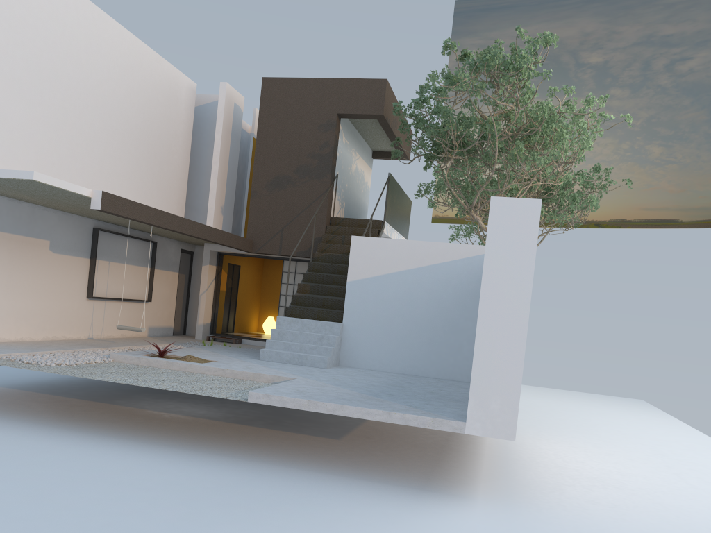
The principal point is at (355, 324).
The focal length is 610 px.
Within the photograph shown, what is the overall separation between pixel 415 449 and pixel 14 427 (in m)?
4.84

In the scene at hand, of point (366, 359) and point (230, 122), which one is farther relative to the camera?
point (230, 122)

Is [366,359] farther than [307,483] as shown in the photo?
Yes

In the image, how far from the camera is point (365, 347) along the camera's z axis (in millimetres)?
10444

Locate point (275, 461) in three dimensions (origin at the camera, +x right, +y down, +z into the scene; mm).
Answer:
(-880, 1509, 6726)

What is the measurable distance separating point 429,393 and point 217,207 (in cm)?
796

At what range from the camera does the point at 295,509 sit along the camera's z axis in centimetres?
526

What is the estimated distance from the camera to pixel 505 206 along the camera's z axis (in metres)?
5.99

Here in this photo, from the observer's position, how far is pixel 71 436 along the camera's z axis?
6.89 metres

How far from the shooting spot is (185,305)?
48.2 feet

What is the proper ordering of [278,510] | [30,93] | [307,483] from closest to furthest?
1. [278,510]
2. [307,483]
3. [30,93]

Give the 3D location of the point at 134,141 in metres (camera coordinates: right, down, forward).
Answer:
(-4.33, -3.59, 12.01)

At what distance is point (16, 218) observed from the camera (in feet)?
30.7

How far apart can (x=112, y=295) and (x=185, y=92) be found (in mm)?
5001

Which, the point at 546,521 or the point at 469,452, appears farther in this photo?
the point at 469,452

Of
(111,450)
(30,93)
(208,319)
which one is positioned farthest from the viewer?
(208,319)

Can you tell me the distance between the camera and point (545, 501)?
6.28m

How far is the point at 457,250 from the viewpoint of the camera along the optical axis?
10.1m

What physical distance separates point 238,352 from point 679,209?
16.4 metres

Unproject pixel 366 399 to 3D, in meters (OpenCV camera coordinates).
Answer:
(0.12, 0.85, 6.94)

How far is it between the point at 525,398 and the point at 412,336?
238 inches

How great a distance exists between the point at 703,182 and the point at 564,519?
1805 cm

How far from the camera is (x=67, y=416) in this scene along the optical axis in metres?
7.87
